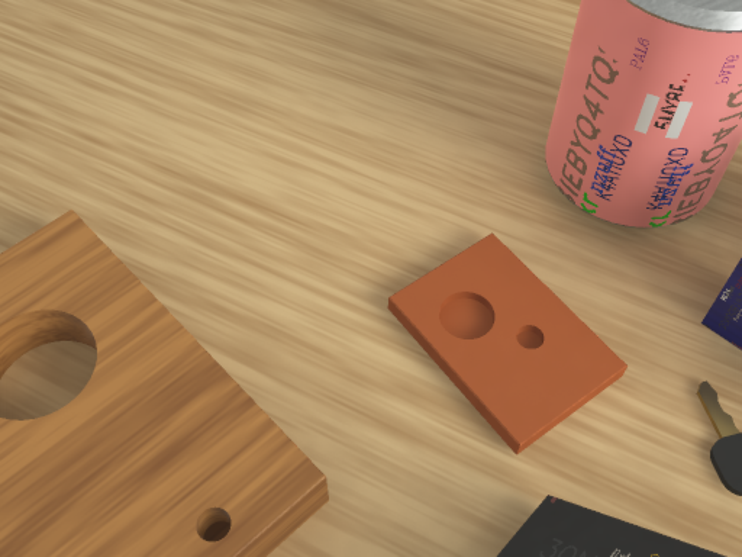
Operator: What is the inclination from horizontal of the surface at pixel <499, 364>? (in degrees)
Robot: 0
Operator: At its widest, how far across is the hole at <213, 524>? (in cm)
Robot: 1
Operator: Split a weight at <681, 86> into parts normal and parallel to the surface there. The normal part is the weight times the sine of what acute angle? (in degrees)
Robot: 0
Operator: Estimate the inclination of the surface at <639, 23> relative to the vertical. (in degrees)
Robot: 0
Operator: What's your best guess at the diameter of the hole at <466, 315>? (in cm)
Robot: 2
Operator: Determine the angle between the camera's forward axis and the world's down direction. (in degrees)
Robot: 34
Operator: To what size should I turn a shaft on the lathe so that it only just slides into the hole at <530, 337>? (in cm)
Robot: 1
